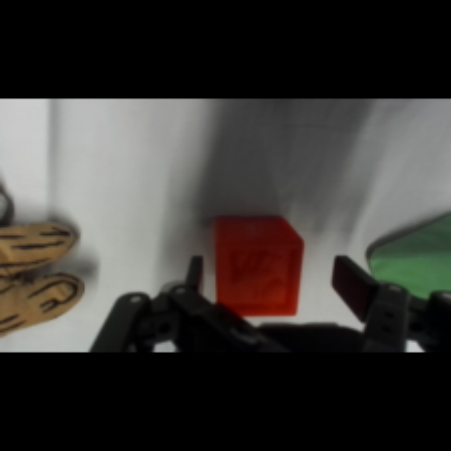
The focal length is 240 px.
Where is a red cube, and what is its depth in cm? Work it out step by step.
Position in the image: (258, 260)
Edges: (216, 266), (301, 266)
Apparent size = 301 - 216 = 85 px
Physical size ≈ 5.5 cm
Distance = focal length · physical size / apparent size = 240 · 5.5 / 85 = 15.5 cm
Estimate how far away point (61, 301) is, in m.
0.175
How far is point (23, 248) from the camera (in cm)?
17.0
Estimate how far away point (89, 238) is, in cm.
20.6
